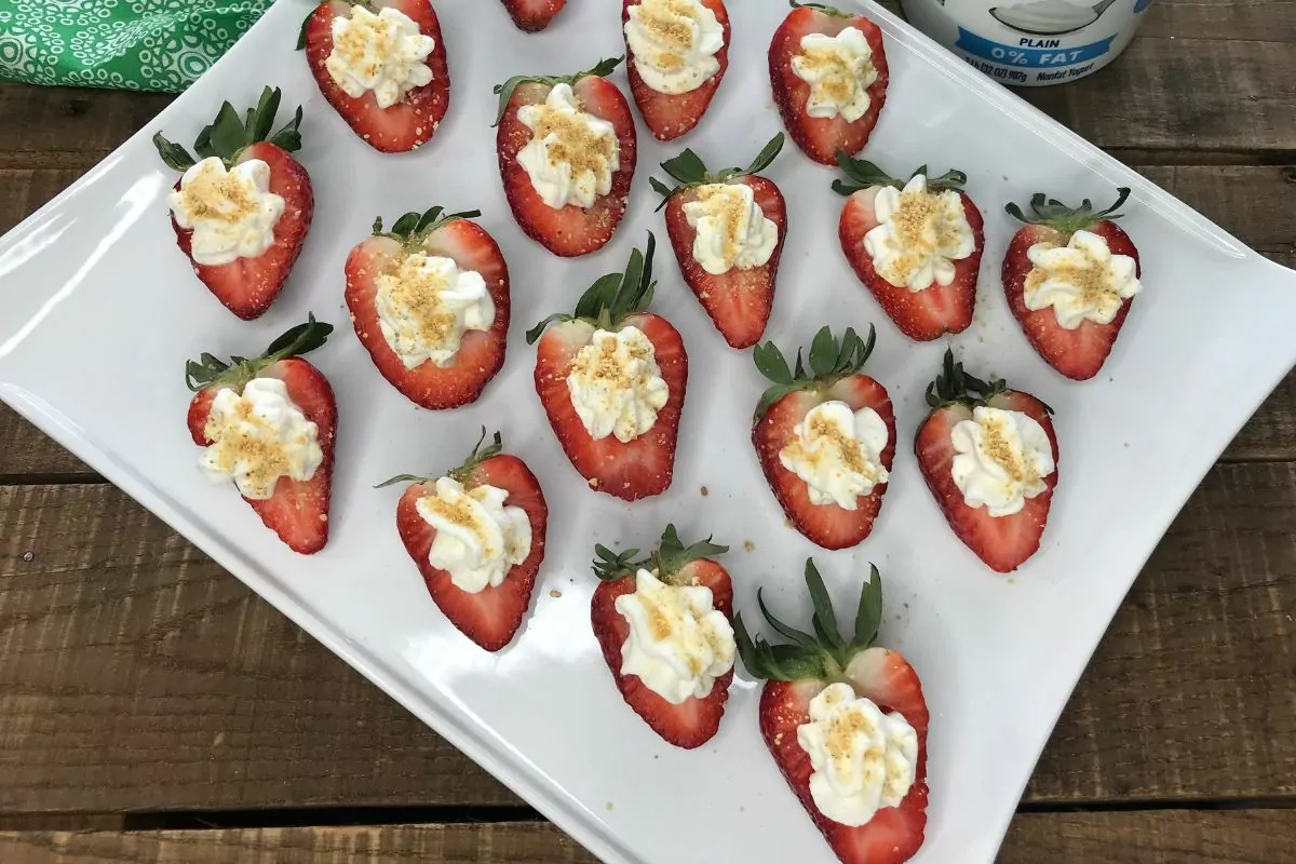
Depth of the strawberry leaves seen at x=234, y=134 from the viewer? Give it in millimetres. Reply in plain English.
About 326 mm from the camera.
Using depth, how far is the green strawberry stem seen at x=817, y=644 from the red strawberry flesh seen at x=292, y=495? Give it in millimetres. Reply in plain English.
Roughly 133 mm.
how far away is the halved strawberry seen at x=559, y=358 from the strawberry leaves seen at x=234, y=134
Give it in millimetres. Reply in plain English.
They're about 101 mm apart.
